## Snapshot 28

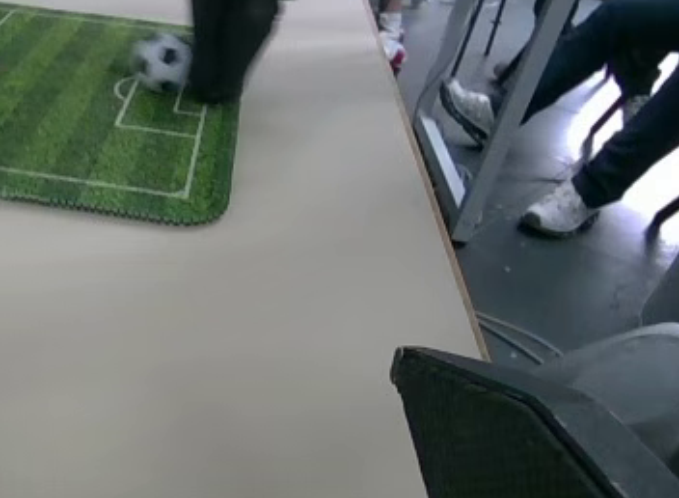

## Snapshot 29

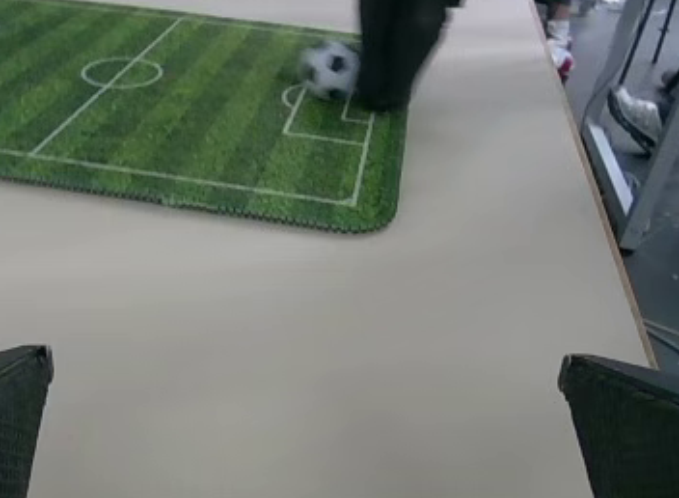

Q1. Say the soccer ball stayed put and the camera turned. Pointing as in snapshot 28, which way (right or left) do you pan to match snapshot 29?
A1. Left.

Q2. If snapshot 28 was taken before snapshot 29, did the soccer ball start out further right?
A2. No.

